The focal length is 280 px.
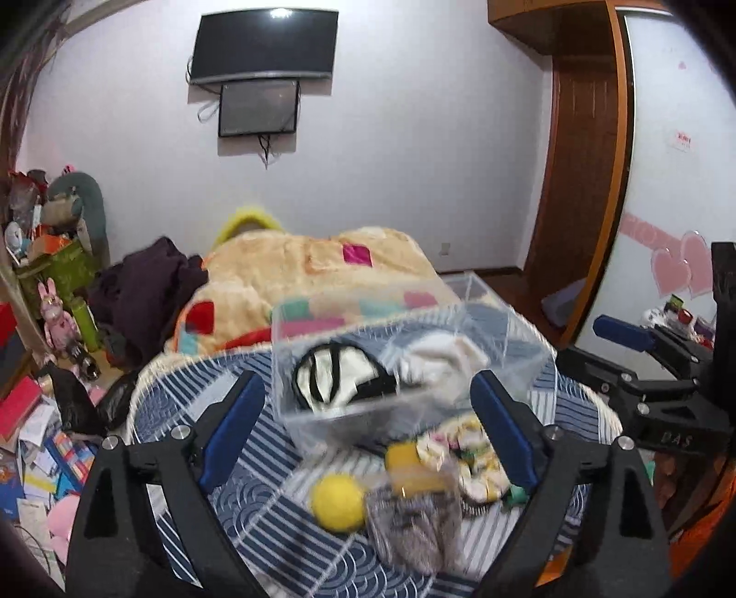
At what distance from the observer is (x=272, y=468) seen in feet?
0.68

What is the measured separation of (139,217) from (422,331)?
156.9cm

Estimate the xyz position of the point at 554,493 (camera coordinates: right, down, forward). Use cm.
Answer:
(4.5, 4.7, 4.4)

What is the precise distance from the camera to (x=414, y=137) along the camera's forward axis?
56.75 inches

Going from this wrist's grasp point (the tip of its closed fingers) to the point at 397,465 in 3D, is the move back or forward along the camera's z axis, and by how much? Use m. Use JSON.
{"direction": "forward", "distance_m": 0.058}

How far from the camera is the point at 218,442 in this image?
0.222ft

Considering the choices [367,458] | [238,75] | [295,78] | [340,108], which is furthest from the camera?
[340,108]

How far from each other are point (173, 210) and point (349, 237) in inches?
41.60

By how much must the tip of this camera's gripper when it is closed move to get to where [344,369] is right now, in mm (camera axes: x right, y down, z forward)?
(-24, 38, 150)

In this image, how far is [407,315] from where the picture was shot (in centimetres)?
39.7

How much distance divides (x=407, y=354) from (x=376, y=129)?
1.45 metres

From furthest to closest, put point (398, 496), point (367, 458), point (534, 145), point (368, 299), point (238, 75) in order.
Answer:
point (534, 145) → point (238, 75) → point (368, 299) → point (367, 458) → point (398, 496)

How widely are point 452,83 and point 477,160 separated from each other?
556 millimetres

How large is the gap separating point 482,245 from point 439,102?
1102 mm

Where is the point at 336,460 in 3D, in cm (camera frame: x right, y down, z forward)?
(-2.8, 14.4, 22.0)

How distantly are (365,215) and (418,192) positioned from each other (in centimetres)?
36.5

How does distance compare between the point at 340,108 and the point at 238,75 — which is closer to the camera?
the point at 238,75

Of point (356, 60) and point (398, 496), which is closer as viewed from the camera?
point (398, 496)

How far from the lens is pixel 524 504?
166 mm

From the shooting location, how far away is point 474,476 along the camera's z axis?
0.17 m

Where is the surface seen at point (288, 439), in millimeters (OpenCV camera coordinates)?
(-75, 133, 235)

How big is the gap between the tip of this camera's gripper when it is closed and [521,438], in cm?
7.8

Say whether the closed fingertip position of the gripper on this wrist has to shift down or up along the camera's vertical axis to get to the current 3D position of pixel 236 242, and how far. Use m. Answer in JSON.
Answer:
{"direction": "up", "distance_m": 0.200}

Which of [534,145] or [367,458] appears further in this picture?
[534,145]

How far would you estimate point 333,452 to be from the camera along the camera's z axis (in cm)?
22.6

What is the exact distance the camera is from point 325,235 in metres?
1.57

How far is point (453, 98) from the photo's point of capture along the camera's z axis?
4.505 ft
